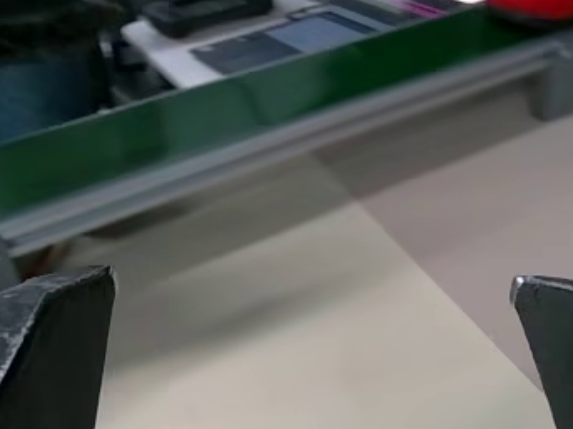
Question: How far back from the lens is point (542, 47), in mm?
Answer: 500 millimetres.

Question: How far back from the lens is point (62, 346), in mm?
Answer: 76 millimetres.

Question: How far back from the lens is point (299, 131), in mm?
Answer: 433 millimetres.

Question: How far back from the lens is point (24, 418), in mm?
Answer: 64 millimetres.

